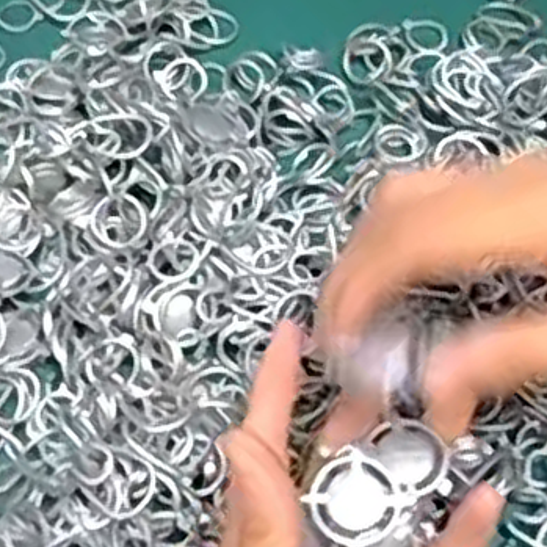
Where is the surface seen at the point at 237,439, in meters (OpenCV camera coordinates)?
(-0.010, 0.043, 0.286)

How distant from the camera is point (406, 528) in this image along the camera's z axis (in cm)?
32.0

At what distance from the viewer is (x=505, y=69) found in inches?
18.45

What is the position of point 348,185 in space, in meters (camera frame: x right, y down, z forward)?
(0.032, -0.037, 0.448)

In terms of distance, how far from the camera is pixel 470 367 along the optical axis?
0.310 meters

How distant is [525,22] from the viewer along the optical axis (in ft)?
1.637

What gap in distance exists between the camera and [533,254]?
0.947ft

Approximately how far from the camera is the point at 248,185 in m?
0.442

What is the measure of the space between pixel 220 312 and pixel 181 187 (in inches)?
2.34

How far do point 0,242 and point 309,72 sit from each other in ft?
0.522

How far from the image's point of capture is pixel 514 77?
0.467 m

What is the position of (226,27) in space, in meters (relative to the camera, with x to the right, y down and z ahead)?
(-0.023, -0.119, 0.504)

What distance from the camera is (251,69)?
1.579 ft

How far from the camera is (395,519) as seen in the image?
320 millimetres

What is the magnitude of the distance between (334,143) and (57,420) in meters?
0.167

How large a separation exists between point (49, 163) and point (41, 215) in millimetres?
22

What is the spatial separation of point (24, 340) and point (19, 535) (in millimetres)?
74

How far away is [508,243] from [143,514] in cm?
16.8
